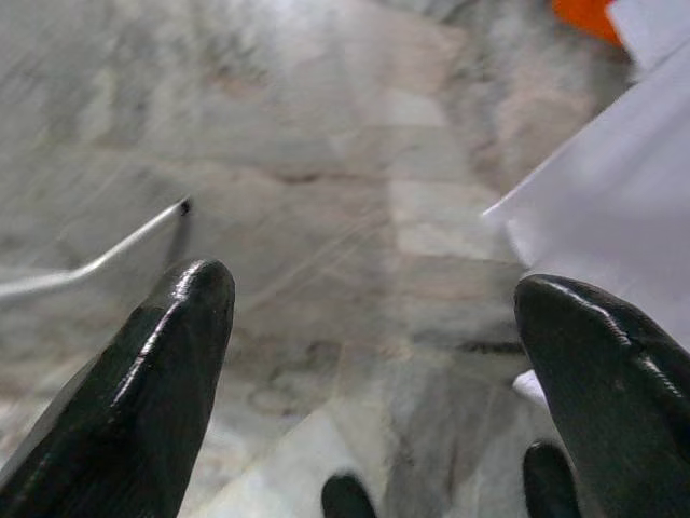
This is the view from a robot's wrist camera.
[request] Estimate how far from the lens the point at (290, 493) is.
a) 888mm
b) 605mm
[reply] b
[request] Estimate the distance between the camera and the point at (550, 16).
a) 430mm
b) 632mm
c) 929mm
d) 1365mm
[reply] c
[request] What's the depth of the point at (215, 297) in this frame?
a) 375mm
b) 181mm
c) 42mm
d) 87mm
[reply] d
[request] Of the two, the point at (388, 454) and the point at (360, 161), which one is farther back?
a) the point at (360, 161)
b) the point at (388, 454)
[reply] a
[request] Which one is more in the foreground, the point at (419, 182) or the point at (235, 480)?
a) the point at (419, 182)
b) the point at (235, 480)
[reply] b
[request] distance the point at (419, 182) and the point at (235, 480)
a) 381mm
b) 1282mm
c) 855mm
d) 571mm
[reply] d
